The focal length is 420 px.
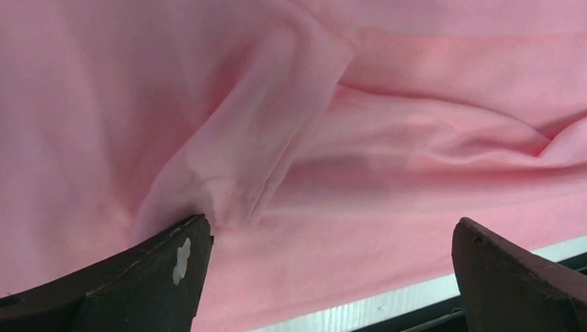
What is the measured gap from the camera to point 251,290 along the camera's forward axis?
0.610 ft

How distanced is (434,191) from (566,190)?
0.09 meters

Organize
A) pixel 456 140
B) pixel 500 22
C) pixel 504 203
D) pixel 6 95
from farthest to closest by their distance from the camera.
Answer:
pixel 504 203 > pixel 456 140 > pixel 500 22 > pixel 6 95

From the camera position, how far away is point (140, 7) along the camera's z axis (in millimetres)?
124

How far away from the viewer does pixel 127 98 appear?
0.13 m

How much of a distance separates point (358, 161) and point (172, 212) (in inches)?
2.96

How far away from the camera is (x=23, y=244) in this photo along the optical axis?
0.14m

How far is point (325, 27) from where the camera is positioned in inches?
5.62

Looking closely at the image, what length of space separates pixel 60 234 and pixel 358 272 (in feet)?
0.42

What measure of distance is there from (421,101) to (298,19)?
0.202ft

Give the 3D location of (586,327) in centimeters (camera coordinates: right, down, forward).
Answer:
(5.0, 2.7, 6.6)

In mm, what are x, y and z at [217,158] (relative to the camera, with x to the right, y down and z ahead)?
(-26, -3, 149)

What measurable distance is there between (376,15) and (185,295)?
0.371 feet

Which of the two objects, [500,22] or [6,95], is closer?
[6,95]

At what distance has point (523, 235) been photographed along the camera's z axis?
0.759ft

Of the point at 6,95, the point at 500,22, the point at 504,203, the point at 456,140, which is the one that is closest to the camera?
the point at 6,95

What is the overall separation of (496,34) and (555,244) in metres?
0.16

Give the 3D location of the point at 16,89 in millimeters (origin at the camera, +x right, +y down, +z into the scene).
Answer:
(-78, -22, 124)

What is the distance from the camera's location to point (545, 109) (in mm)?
192

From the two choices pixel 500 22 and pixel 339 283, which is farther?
pixel 339 283

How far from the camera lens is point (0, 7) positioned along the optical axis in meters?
0.12

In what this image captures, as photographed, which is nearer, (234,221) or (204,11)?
(204,11)

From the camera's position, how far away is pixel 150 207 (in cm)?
14.8
